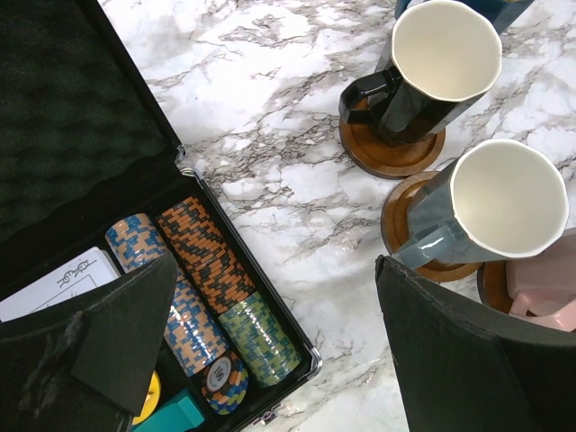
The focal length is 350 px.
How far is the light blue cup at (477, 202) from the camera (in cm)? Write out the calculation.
Real size ≈ 7.7 cm
Edges: (472, 149), (483, 261)
Size in the image = √((483 − 472)² + (261 − 149)²) = 113 px
Distance = focal length × real size ÷ size in the image = 350 × 7.7 ÷ 113 = 23.8 cm
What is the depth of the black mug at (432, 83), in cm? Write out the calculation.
Real size ≈ 6.9 cm
Edges: (391, 52), (465, 109)
Size in the image = √((465 − 391)² + (109 − 52)²) = 93 px
Distance = focal length × real size ÷ size in the image = 350 × 6.9 ÷ 93 = 26.0 cm
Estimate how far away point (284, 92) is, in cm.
37.0
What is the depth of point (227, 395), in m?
0.27
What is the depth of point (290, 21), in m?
0.39
